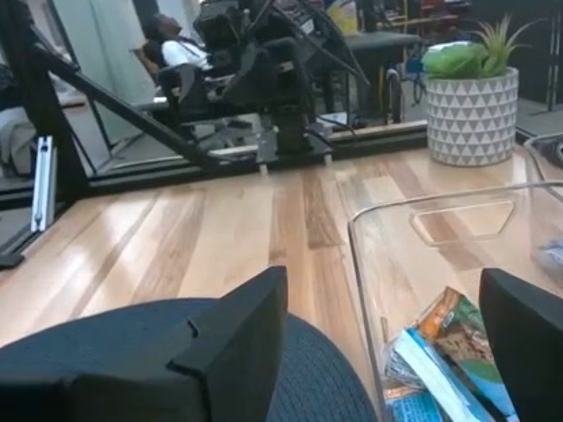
Q: Between the point at x=34, y=58 and the point at x=91, y=65, which is further from where the shot was taken? Tell me briefly.
A: The point at x=91, y=65 is more distant.
Q: How far is the point at x=96, y=62 away from the point at x=34, y=58? A rough figure will do. Tell me briefly.
A: roughly 388 cm
Q: which one is more distant the point at x=372, y=387 or the point at x=217, y=341
Tell me briefly.
A: The point at x=372, y=387, I'd say.
Q: More than 100 cm between the camera and the point at x=437, y=60? True or false?
A: False.
Q: Work out how far the point at x=372, y=387 is from the point at x=217, y=341. A rough figure will do. Tell me briefly.
A: Approximately 25 cm.
Q: Let me know the depth of the point at x=96, y=62. A rough figure will do. Tell me briefly.
A: 415 cm or so.
Q: What's the distance from my viewpoint to the point at x=230, y=334? A rough figure will do. Tell me briefly.
A: 7 cm.
